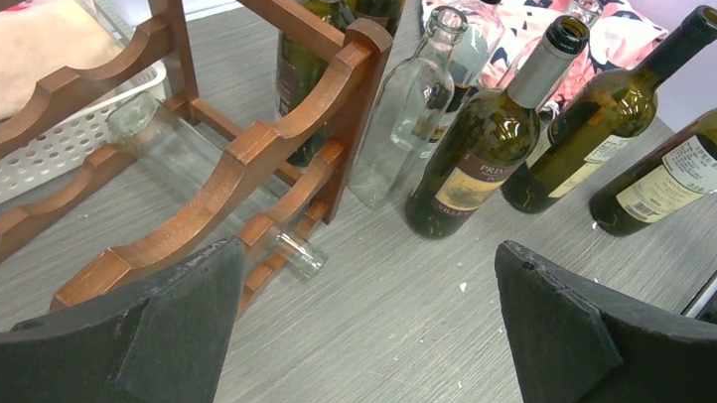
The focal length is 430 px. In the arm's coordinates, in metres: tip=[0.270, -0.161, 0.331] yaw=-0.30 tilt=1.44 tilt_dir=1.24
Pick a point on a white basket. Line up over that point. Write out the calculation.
White basket: at (55, 153)
Going straight down, the gripper lands at: (304, 382)
Gap right in the picture ≈ -0.268 m
Gap up in the picture ≈ 0.194 m
Picture right, in the arm's axes = (cos(yaw), sin(yaw)) = (cos(-0.30), sin(-0.30)) = (0.955, -0.296)
Picture up, in the arm's axes = (-sin(yaw), cos(yaw)) = (0.296, 0.955)
Move = gap right * picture right + gap up * picture up = -0.268 * (0.955, -0.296) + 0.194 * (0.296, 0.955) = (-0.199, 0.265) m
Target = tip + move = (0.270, -0.161) + (-0.199, 0.265) = (0.071, 0.104) m
Length of the move = sqrt((-0.199)^2 + 0.265^2) = 0.331 m
Lined up to begin with (within 0.02 m)? 0.331 >= 0.02, so no
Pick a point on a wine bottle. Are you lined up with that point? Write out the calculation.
Wine bottle: at (608, 115)
Going straight down, the gripper lands at: (304, 382)
Gap right in the picture ≈ 0.261 m
Gap up in the picture ≈ 0.220 m
Picture right, in the arm's axes = (cos(yaw), sin(yaw)) = (cos(-0.30), sin(-0.30)) = (0.955, -0.296)
Picture up, in the arm's axes = (-sin(yaw), cos(yaw)) = (0.296, 0.955)
Move = gap right * picture right + gap up * picture up = 0.261 * (0.955, -0.296) + 0.220 * (0.296, 0.955) = (0.314, 0.133) m
Target = tip + move = (0.270, -0.161) + (0.314, 0.133) = (0.584, -0.028) m
Length of the move = sqrt(0.314^2 + 0.133^2) = 0.341 m
Lined up (within 0.02 m)? 0.341 >= 0.02, so no
